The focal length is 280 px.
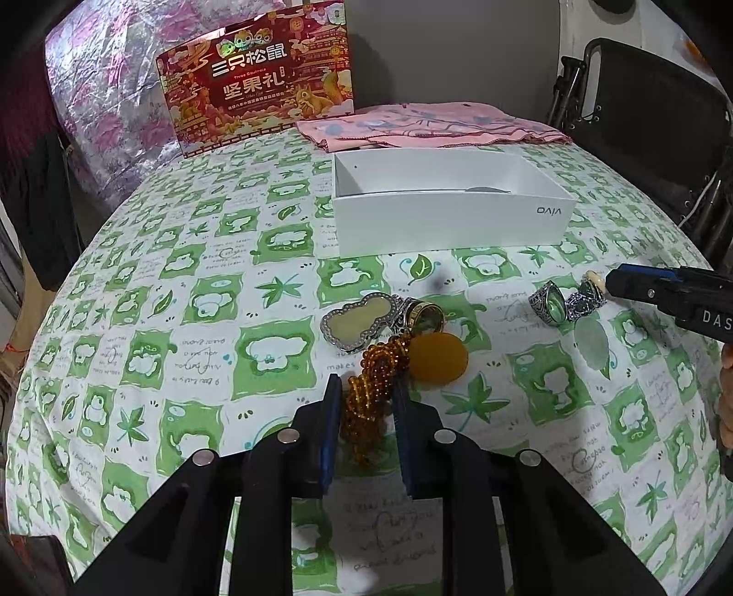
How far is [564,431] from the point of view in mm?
103

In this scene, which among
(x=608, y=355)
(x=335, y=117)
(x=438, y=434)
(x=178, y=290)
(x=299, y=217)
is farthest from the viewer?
(x=335, y=117)

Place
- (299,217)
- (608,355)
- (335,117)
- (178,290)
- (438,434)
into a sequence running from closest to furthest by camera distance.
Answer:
(438,434) < (608,355) < (178,290) < (299,217) < (335,117)

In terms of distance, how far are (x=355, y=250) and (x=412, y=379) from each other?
9.7cm

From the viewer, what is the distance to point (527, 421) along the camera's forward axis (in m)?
0.110

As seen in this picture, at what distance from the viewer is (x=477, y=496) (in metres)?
0.053

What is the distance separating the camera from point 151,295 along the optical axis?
7.05 inches

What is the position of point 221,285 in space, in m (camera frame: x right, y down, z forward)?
(-0.102, -0.019, 0.178)

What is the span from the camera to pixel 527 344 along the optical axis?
0.453 feet

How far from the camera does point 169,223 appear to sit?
255 mm

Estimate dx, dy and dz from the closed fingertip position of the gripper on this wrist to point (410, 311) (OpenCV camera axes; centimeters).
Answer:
(2.1, -3.5, 0.8)

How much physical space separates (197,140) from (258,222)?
1.526 ft

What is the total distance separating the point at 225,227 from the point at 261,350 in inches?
5.93

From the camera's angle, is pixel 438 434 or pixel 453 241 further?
pixel 453 241

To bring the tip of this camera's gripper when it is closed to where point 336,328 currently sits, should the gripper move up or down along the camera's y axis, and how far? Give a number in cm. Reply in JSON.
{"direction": "up", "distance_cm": 2.6}

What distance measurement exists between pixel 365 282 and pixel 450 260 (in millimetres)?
61

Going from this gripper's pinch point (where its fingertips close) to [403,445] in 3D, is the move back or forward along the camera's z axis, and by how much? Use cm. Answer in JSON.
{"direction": "back", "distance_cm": 5.1}

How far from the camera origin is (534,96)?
0.593 metres

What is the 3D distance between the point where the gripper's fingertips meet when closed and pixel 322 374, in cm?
2.3

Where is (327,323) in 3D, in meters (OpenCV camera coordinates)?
(-0.021, 0.006, 0.149)

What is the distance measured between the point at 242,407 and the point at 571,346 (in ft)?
0.601

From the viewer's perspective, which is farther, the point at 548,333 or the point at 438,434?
the point at 548,333

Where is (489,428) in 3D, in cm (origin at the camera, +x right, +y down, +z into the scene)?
(5.5, 5.2, 11.0)

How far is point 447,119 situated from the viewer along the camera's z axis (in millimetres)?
446

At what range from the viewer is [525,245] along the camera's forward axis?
0.193 metres

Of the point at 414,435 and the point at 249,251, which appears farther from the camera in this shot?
the point at 249,251

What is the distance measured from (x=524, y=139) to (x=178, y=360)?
0.613 metres
